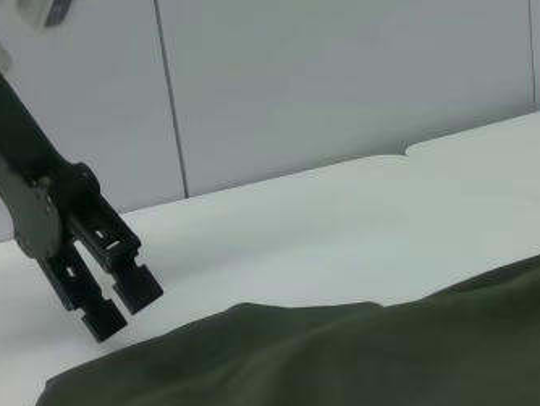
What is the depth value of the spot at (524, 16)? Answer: 1028mm
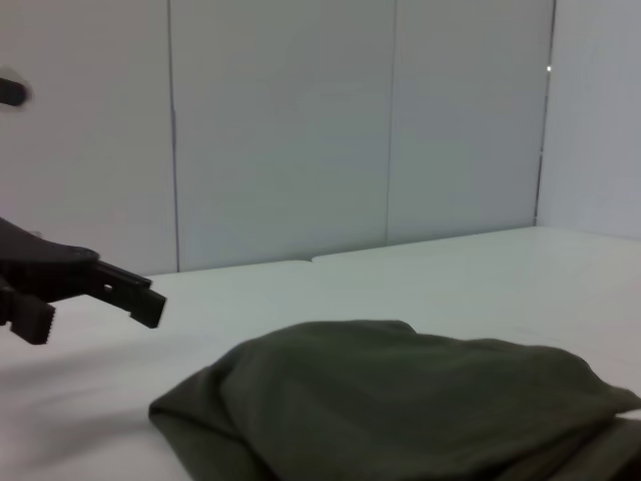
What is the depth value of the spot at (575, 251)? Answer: 1067mm
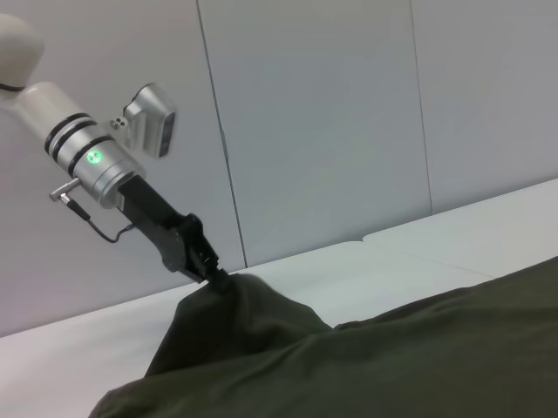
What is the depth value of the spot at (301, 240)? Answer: 966mm
